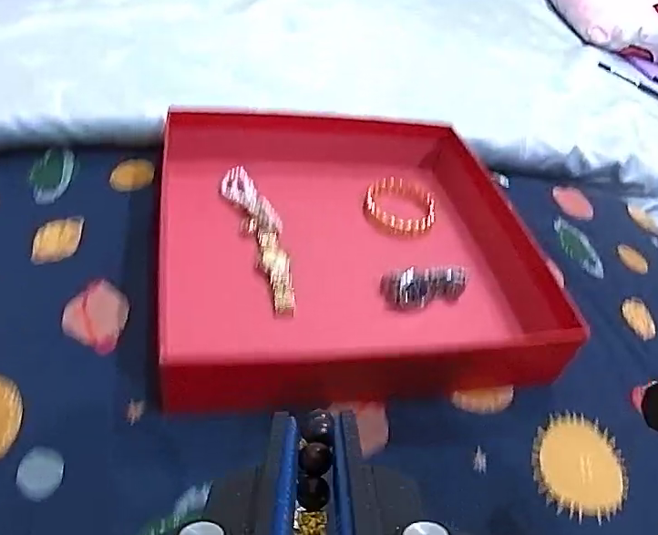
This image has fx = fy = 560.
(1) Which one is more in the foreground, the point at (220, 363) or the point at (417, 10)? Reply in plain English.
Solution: Measured from the camera, the closer of the point at (220, 363) and the point at (417, 10) is the point at (220, 363).
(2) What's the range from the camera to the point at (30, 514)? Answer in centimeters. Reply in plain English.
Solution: By my estimate, the point at (30, 514) is 21.8 centimetres from the camera.
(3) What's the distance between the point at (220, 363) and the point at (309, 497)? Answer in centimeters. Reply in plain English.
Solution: A straight line from the point at (220, 363) to the point at (309, 497) would be 14.3 centimetres long.
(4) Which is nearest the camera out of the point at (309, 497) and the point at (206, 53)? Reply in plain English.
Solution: In the comparison between the point at (309, 497) and the point at (206, 53), the closer to the camera is the point at (309, 497).
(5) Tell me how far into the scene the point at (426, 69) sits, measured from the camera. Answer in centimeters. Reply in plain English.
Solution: The camera sees the point at (426, 69) at a depth of 60.4 centimetres.
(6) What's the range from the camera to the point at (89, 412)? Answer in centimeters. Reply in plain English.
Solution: From where the picture was taken, the point at (89, 412) is about 26.6 centimetres away.
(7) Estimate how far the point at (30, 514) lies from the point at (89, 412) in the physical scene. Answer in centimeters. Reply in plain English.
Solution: The distance separating the point at (89, 412) and the point at (30, 514) is roughly 6.5 centimetres.
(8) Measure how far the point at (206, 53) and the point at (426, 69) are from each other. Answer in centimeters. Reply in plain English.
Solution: The straight-line distance between the point at (206, 53) and the point at (426, 69) is 24.7 centimetres.
